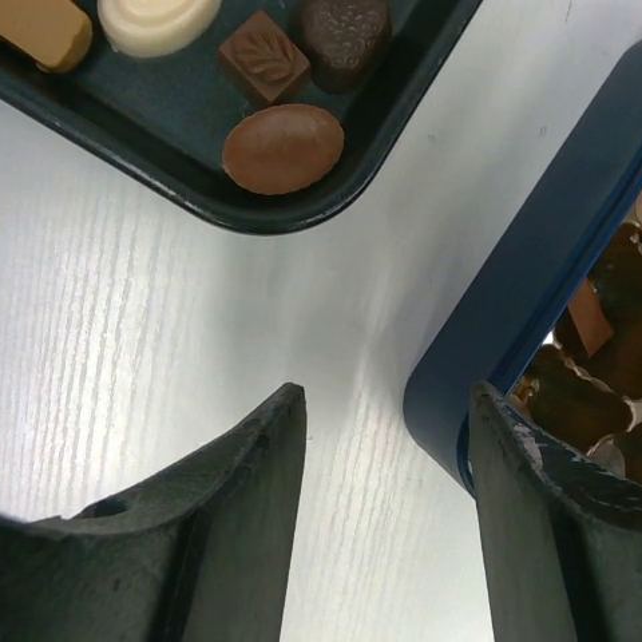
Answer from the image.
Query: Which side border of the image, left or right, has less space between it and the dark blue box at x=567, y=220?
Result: right
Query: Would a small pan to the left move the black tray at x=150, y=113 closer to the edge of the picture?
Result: no
